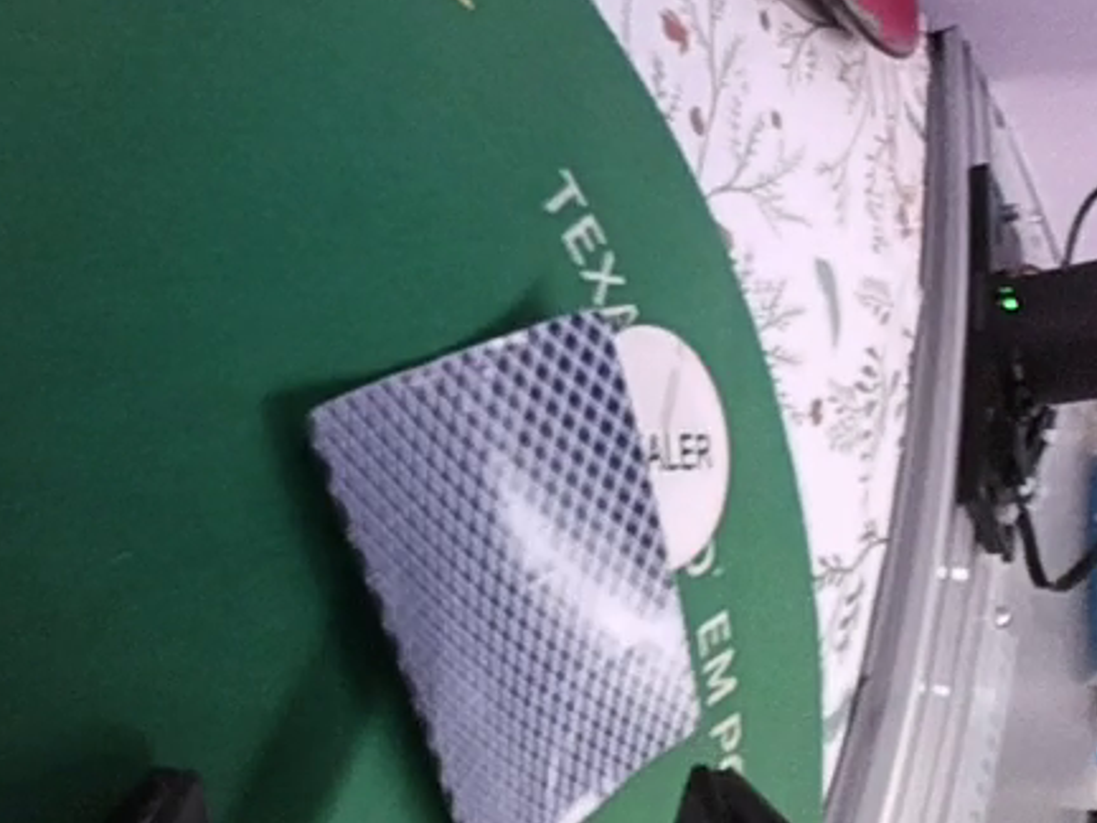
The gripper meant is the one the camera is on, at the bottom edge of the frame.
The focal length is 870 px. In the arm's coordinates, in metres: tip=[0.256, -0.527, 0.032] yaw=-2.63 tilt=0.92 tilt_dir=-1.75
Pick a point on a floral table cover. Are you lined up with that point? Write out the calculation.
Floral table cover: pixel (798, 125)
Spot straight below the gripper: (333, 774)
Error right in the picture ≈ 0.159 m
Error up in the picture ≈ 0.156 m
Picture right, in the arm's axes = (cos(yaw), sin(yaw)) = (cos(-2.63), sin(-2.63)) = (-0.872, -0.490)
Picture up, in the arm's axes = (-sin(yaw), cos(yaw)) = (0.490, -0.872)
Move = error right × picture right + error up × picture up = 0.159 × (-0.872, -0.490) + 0.156 × (0.490, -0.872) = (-0.062, -0.214) m
Target = tip + move = (0.256, -0.527) + (-0.062, -0.214) = (0.194, -0.741) m
Length of the move = √((-0.062)² + (-0.214)²) = 0.223 m
Lined up (within 0.02 m)? 0.223 ≥ 0.02, so no
